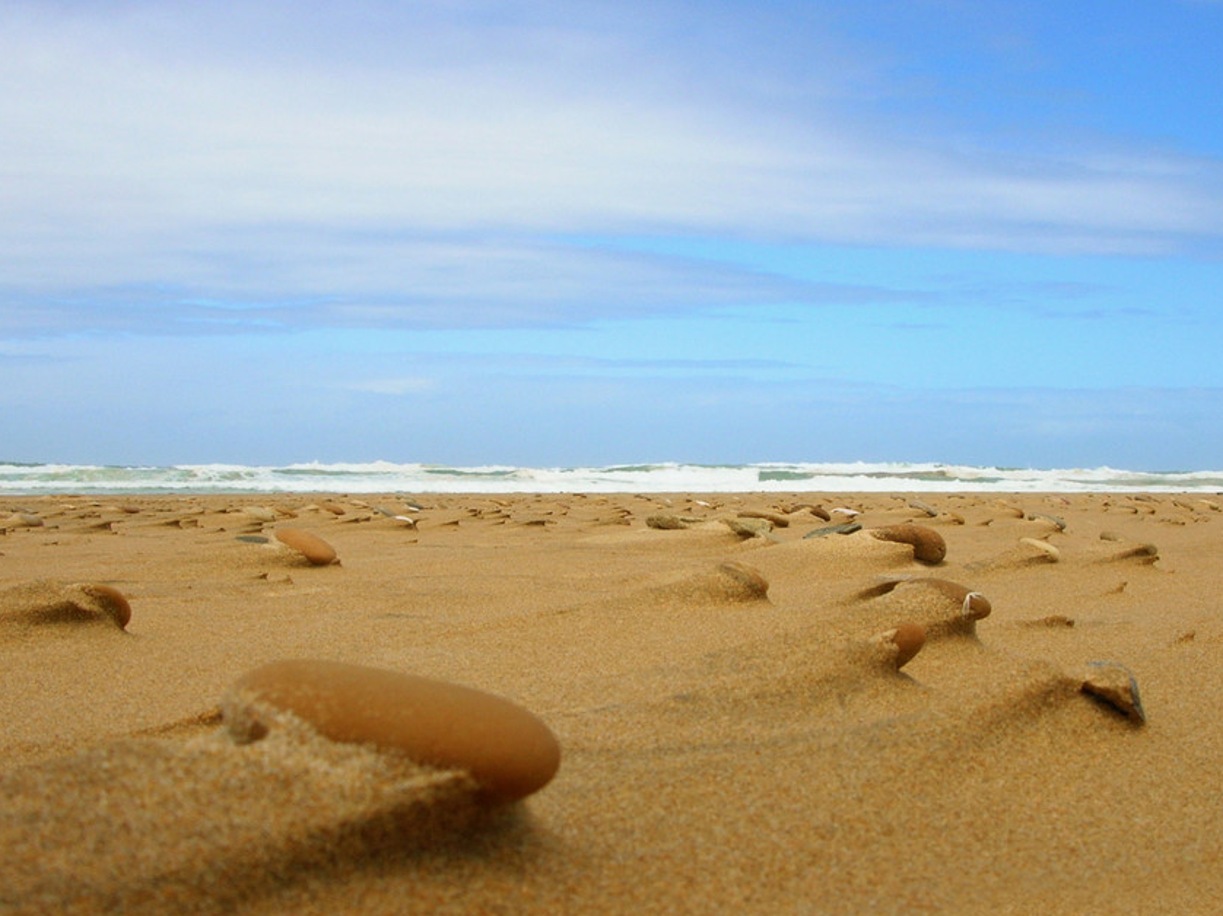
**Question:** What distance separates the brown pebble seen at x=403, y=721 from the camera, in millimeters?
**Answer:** 309mm

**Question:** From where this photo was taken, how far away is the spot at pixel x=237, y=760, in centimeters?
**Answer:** 31cm

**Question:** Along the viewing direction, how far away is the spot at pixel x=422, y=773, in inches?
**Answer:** 12in

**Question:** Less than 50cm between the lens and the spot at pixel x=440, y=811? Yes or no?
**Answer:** yes

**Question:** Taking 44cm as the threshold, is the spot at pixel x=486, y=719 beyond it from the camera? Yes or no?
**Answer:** no

